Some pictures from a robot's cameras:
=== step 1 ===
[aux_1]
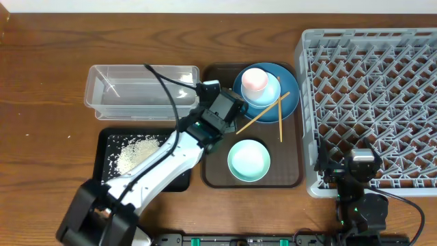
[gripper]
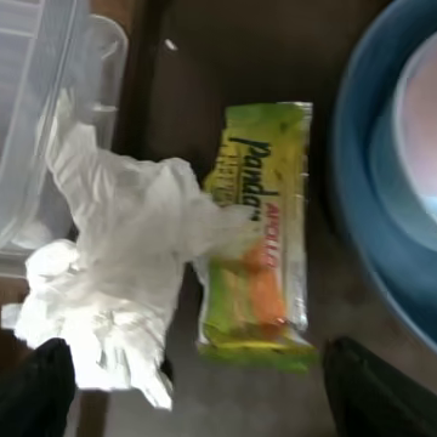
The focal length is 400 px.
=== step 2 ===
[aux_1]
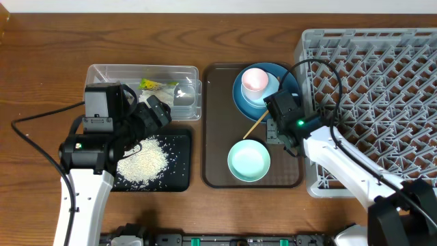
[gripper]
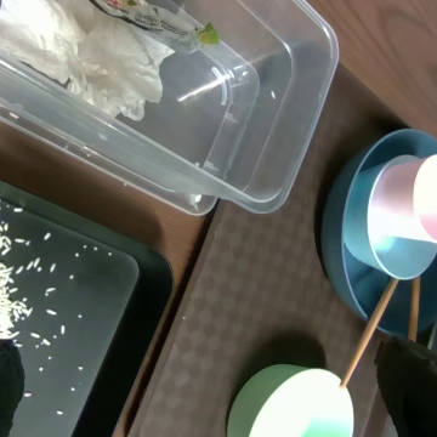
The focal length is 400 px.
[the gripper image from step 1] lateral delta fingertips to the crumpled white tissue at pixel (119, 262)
31 mm left
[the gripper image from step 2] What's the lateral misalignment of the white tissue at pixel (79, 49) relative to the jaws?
71 mm left
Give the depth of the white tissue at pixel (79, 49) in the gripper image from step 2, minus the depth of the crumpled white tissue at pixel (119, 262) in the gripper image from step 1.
73 mm
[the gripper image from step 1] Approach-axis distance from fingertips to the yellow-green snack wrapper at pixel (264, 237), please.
96 mm
